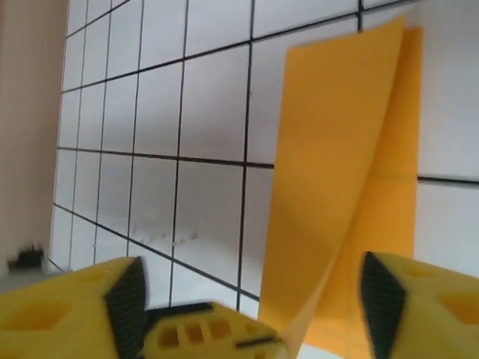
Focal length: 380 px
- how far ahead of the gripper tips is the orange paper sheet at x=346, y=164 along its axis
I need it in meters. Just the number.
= 0.135
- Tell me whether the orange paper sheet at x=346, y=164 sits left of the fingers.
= no
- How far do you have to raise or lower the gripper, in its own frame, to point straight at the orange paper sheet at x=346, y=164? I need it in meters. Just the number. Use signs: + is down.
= 0.049
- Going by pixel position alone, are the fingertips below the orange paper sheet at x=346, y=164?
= yes
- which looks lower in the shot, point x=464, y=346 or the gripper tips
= point x=464, y=346
